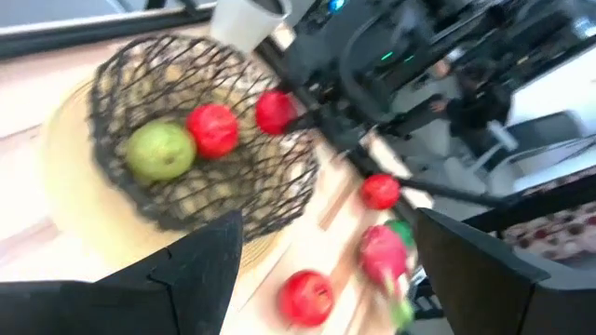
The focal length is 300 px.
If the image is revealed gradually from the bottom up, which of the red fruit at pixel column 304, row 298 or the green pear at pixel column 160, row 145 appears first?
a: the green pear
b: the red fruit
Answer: b
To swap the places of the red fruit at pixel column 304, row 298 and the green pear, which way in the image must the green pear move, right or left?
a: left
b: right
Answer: b
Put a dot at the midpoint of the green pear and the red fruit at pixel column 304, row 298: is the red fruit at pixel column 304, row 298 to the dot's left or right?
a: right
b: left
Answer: a
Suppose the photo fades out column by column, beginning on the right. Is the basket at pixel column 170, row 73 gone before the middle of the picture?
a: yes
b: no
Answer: b
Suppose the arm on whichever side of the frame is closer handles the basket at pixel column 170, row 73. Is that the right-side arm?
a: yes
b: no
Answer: b
